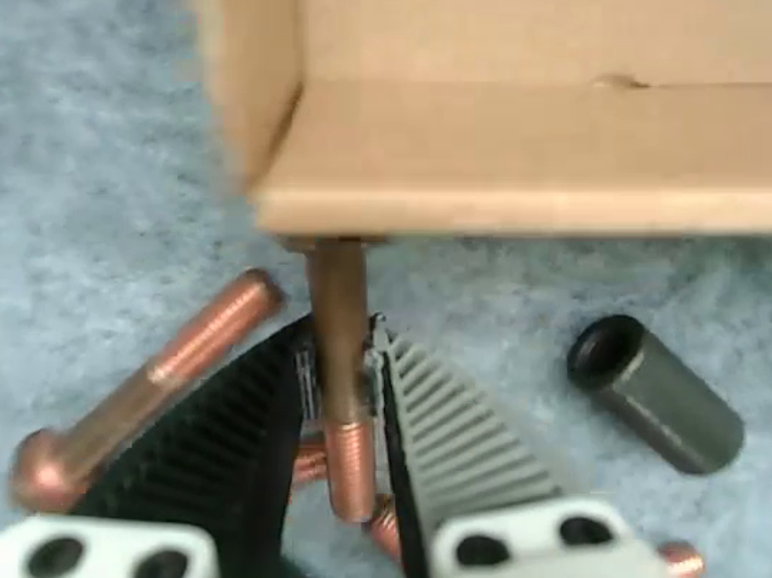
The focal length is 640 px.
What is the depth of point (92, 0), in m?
0.109
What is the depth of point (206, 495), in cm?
8.6
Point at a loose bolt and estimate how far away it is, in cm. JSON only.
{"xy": [148, 384], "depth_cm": 13.4}
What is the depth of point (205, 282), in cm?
13.1
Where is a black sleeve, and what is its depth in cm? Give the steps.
Position in the image: (653, 392)
Edge pixels: (581, 332), (735, 459)
Size in pixels = √((735 − 581)² + (459 − 332)²) = 200 px
Physical size ≈ 3.8 cm
Distance from the camera = focal length × physical size ÷ size in pixels = 640 × 3.8 ÷ 200 = 12.2 cm
